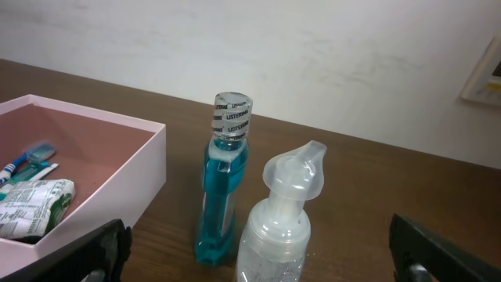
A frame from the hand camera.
Operator: How far is the box from where the picture was taken (cm)? Format: JSON
Robot: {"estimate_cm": 34.9}
Operator: How far is the mouthwash bottle located at (x=227, y=149) from where the picture was taken (cm)? Format: JSON
Robot: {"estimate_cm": 21.2}
Operator: What's the actual width across the mouthwash bottle located at (x=227, y=149) (cm)? Format: JSON
Robot: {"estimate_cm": 3.2}
Operator: How far apart, point to point, are the mouthwash bottle located at (x=227, y=149) and the box located at (x=108, y=143) (cm)? Format: JSON
Robot: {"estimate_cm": 22.2}
